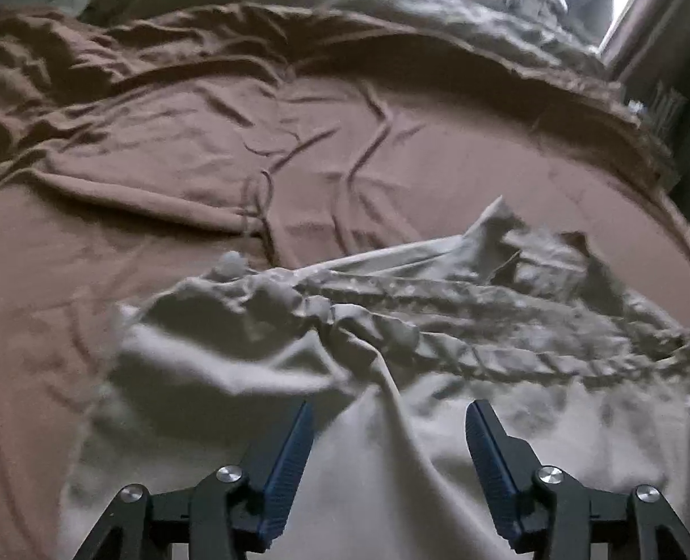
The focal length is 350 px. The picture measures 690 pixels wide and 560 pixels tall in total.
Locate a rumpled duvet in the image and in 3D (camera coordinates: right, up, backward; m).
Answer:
[413, 18], at (0.125, 0.582, -0.598)

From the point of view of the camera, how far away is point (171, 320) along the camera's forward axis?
0.523ft

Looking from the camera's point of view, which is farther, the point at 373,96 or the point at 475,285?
the point at 373,96

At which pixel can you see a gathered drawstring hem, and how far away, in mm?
(474,359), 194 mm

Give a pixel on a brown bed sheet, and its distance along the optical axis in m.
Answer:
(168, 194), 0.266 m

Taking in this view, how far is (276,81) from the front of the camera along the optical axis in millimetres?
420

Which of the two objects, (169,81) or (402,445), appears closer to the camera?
(402,445)

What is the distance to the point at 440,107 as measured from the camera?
448 millimetres

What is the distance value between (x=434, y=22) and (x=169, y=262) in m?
0.74

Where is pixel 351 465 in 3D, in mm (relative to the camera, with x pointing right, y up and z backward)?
(1, -85, -144)

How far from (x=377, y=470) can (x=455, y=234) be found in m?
0.20

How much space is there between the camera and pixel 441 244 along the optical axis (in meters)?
0.25

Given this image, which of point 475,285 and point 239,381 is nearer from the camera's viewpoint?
point 239,381

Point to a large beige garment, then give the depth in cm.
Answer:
(396, 489), 13.3 cm

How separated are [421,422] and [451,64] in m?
0.55

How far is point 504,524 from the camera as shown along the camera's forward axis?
0.204 ft

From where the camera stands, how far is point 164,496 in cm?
6.8

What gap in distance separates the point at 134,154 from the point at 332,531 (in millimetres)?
365

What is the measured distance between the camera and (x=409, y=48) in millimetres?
465

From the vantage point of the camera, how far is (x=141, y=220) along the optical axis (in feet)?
0.80

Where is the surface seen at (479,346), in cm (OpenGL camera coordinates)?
(8.3, -4.0, -20.2)
